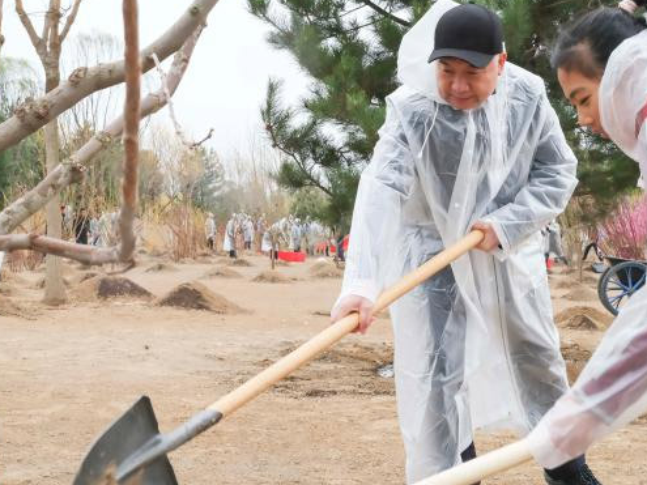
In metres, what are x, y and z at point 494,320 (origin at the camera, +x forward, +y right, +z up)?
(3.21, 0.57, -0.26)

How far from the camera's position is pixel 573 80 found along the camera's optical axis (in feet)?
6.65

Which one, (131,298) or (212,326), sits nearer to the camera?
(212,326)

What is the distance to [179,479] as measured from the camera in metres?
3.62

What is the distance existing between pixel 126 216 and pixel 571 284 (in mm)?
14406

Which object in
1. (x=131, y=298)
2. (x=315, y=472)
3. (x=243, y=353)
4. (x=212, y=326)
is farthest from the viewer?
(x=131, y=298)

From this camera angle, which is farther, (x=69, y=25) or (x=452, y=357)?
(x=452, y=357)

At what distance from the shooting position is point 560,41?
205 centimetres

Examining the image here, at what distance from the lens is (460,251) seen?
2.96 meters

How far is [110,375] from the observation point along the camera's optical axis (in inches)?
242

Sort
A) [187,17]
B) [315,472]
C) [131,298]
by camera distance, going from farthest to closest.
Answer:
[131,298]
[315,472]
[187,17]

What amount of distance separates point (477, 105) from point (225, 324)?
6.67 m

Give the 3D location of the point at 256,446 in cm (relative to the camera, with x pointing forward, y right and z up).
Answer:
(428, -29, -88)

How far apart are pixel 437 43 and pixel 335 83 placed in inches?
130

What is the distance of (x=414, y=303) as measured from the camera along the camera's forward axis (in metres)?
3.20

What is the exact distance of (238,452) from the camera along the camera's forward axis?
13.6 feet

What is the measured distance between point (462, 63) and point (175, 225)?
1875 cm

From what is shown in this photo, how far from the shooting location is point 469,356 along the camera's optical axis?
125 inches

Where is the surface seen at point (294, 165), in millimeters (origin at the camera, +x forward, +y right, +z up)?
(7191, -207, 568)

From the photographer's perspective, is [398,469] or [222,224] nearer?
[398,469]

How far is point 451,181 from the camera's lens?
10.7ft

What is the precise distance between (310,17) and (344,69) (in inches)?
26.9

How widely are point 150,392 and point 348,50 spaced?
2.58 metres
